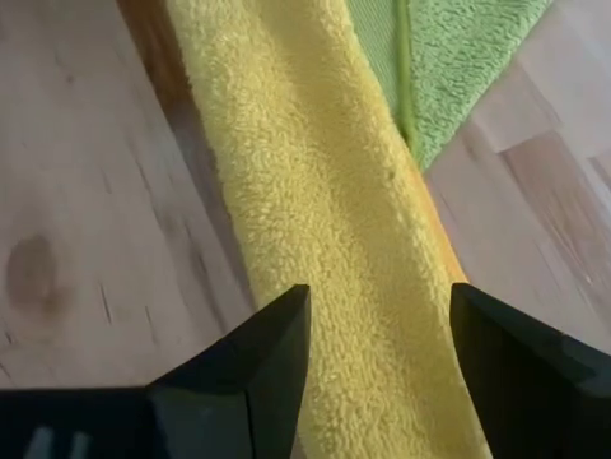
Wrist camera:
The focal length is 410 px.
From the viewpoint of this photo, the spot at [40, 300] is 6 in away.
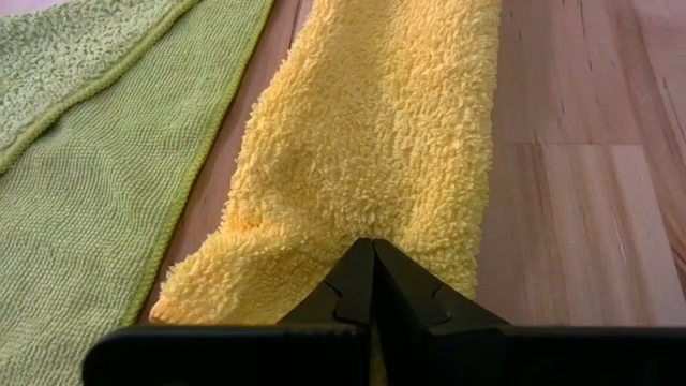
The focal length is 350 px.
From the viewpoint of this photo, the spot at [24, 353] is 4 in away.
